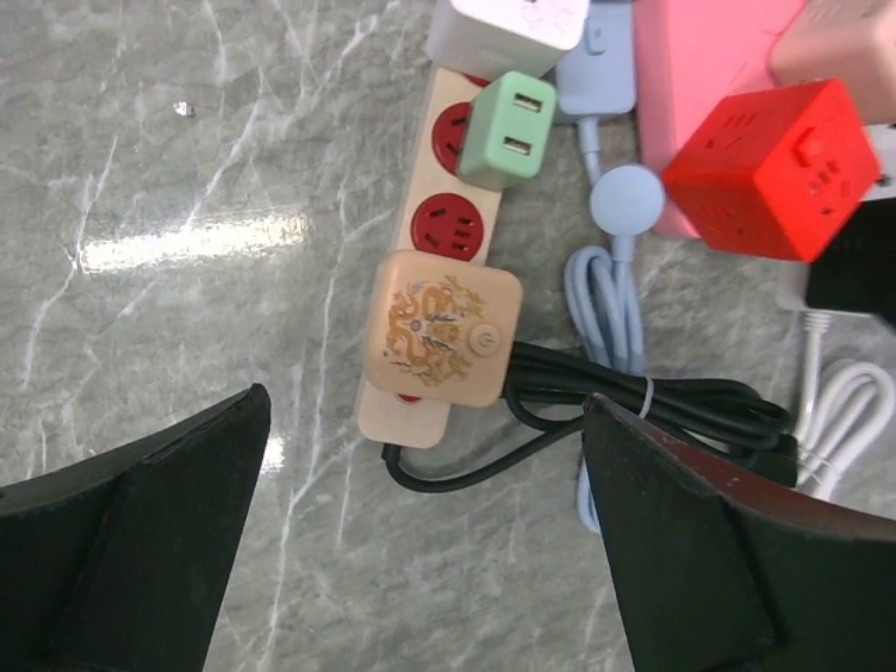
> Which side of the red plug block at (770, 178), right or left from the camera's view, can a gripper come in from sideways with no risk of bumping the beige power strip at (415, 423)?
right
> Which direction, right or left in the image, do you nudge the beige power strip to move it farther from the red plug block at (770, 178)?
left
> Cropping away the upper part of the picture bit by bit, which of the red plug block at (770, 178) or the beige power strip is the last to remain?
the beige power strip
